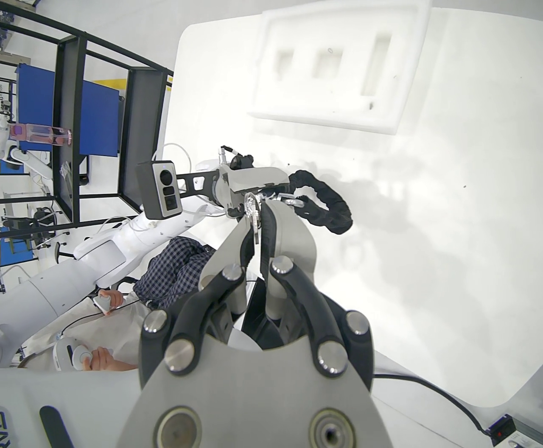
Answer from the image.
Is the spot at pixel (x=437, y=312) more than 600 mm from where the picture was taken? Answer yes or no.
No
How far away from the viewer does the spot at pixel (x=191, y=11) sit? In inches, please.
54.7 in
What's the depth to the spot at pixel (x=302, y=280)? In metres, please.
0.079 m
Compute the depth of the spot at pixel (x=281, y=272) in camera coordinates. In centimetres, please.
8.4 cm
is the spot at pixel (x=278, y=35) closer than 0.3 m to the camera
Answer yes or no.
No
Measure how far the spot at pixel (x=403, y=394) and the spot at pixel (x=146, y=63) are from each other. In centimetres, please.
196.7 cm
